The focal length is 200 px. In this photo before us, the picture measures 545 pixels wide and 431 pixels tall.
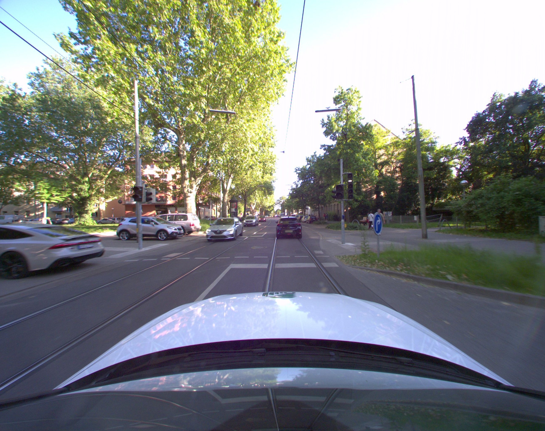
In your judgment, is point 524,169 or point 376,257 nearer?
point 376,257

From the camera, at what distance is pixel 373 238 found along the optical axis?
12451 millimetres

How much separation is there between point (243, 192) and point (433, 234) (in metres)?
48.1

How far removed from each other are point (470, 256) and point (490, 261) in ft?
1.47

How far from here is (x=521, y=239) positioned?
9777 millimetres

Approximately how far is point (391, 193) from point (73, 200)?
51.3 metres

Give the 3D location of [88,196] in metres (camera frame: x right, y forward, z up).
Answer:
(-28.13, 30.59, 2.64)

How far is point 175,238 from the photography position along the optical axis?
14.5 m

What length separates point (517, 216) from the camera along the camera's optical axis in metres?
10.9

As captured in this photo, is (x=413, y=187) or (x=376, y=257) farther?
(x=413, y=187)

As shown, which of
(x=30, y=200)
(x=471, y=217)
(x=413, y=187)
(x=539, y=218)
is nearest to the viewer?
(x=539, y=218)

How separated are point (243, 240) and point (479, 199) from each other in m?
14.7

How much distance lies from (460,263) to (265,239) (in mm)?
9462

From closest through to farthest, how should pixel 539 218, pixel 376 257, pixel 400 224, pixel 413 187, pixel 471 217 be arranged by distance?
pixel 376 257, pixel 539 218, pixel 471 217, pixel 400 224, pixel 413 187

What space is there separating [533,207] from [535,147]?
21.3m

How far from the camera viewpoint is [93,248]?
259 inches

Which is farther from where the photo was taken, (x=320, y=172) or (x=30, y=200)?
(x=30, y=200)

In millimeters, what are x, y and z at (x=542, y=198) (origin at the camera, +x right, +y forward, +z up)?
(13875, 10641, 784)

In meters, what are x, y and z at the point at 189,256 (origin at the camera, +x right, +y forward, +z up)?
(-3.36, 7.90, -1.59)

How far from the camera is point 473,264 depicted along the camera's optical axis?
4.49 m

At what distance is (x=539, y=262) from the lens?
14.4ft

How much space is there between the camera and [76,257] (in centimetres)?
610

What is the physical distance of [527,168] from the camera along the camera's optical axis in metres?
20.9
